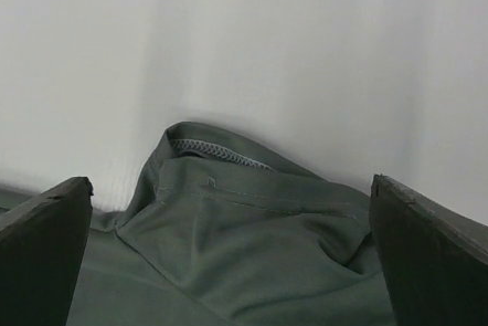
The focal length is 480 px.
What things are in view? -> A dark green garment and two dark gripper fingers are in view.
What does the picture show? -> A dark green piece of clothing with visible stitching lies on a white surface, with dark gripper fingers at the left and right edges.
From the jaws, how far left or right is the point at pixel <220, 155>? (Unit: centimeters) -> Seen from the wrist camera, the point at pixel <220, 155> is offset from the fingertips by 0.6 centimetres to the left.
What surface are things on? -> A plain white surface
Ignoring left-right and up-down, how far ahead of the fingers along the approach axis is the point at pixel <220, 155>? (Unit: centimeters) -> The fingertips would come level with the point at pixel <220, 155> after a forward move of 7.7 centimetres.
